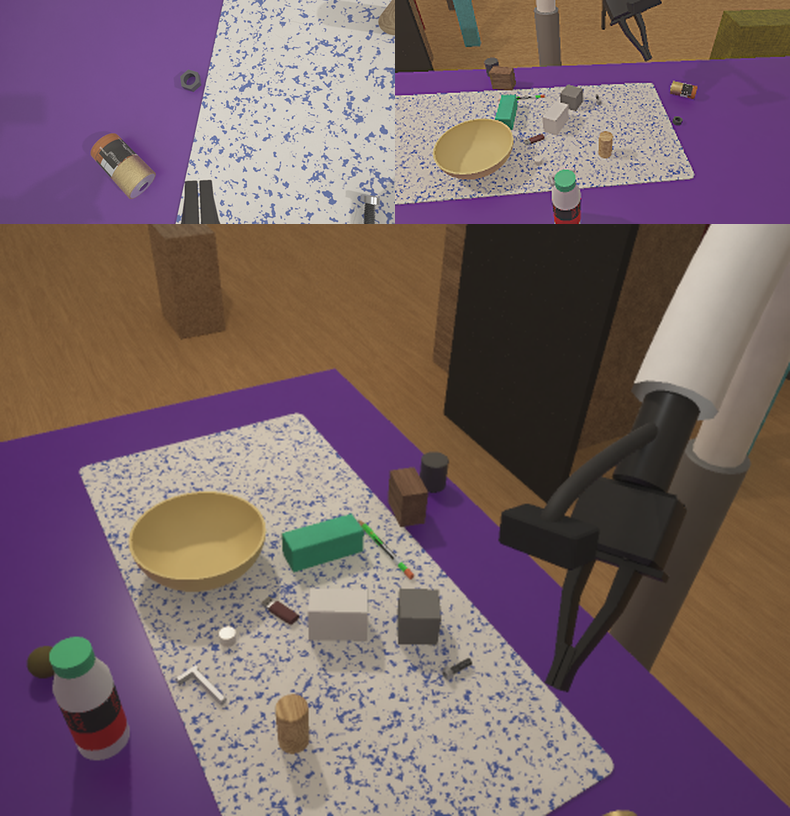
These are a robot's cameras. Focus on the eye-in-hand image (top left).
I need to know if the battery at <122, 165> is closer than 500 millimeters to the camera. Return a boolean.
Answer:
True
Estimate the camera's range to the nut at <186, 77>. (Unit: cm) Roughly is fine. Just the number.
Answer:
26
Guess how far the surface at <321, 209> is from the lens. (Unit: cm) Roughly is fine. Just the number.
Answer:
20
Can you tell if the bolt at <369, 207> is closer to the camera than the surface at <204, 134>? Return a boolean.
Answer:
True
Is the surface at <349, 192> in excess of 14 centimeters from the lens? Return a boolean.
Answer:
True
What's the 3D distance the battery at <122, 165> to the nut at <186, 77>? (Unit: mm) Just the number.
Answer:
110
